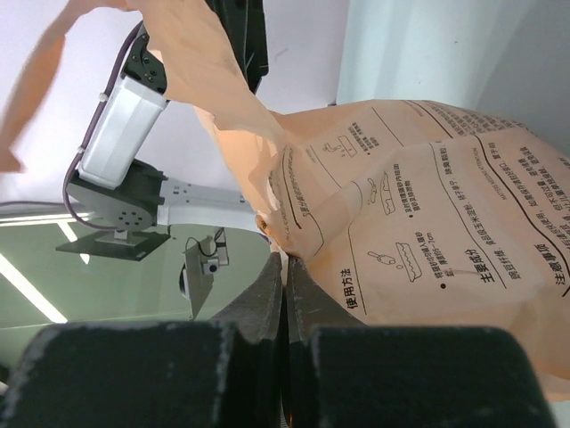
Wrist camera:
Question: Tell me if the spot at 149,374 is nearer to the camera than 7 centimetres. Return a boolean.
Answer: True

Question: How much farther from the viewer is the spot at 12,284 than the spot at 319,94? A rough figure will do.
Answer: 47 centimetres.

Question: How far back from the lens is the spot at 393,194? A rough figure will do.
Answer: 18 centimetres.

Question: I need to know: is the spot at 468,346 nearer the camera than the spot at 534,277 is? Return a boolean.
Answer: True

